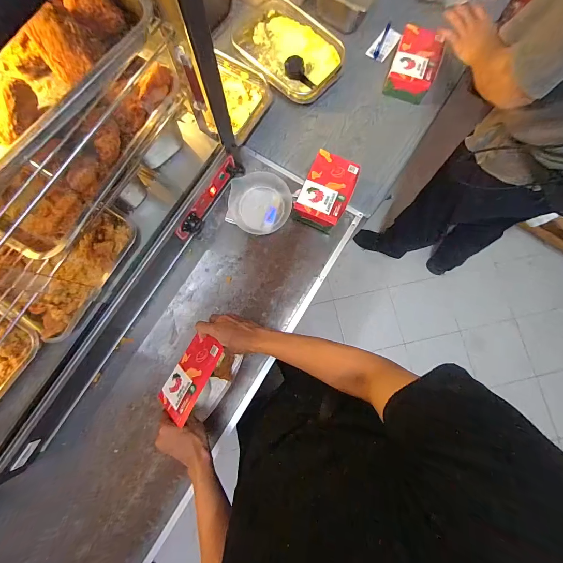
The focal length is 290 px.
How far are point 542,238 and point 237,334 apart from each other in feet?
5.383

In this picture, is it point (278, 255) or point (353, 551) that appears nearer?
point (353, 551)

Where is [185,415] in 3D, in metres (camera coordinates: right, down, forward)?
(-0.187, 0.262, 0.572)

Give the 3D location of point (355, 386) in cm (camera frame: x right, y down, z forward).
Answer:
(11.4, 16.2, 45.4)

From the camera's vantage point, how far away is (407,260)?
1536mm

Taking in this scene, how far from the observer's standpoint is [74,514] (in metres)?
0.677

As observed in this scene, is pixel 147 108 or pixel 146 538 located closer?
pixel 147 108

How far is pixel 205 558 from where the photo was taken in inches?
18.01

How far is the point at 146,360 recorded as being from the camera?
73.0 cm

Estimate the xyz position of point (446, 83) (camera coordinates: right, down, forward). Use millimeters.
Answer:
(455, -548, 809)

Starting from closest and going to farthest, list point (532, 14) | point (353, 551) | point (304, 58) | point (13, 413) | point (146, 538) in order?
point (353, 551), point (532, 14), point (13, 413), point (146, 538), point (304, 58)

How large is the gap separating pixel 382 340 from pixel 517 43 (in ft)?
3.964

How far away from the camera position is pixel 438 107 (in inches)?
32.67

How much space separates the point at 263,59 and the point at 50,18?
2.084 ft

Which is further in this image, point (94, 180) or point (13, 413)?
point (13, 413)

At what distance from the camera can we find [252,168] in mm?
790

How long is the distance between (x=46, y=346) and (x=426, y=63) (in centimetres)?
111.5

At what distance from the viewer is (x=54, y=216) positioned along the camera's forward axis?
48.4 cm

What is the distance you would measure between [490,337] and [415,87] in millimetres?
1248

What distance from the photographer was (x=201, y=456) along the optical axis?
0.543 m

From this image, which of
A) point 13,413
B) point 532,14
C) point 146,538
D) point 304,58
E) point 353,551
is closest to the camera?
point 353,551

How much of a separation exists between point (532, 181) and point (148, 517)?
1147mm

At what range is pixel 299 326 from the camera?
1524mm
